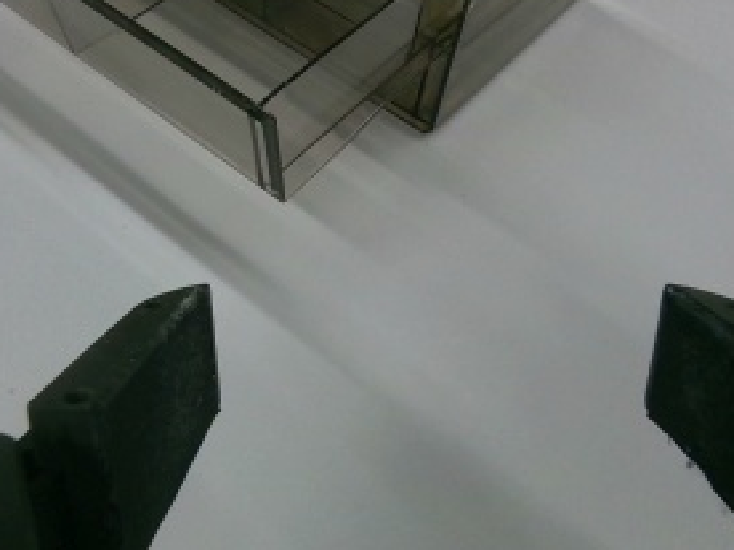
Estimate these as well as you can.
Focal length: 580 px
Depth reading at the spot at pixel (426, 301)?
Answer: The scene depth at the spot at pixel (426, 301) is 17.2 cm.
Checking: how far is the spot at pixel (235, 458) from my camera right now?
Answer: Along the camera's viewing axis, the spot at pixel (235, 458) is 14.2 cm out.
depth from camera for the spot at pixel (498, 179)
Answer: The camera is separated from the spot at pixel (498, 179) by 20.1 cm.
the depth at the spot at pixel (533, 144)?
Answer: The spot at pixel (533, 144) appears at a camera distance of 21.3 cm.
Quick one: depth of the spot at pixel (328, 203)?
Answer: In this image, the depth of the spot at pixel (328, 203) is roughly 18.7 cm.
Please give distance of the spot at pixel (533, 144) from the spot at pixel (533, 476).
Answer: Taking depth into account, the spot at pixel (533, 144) and the spot at pixel (533, 476) are 12.1 cm apart.
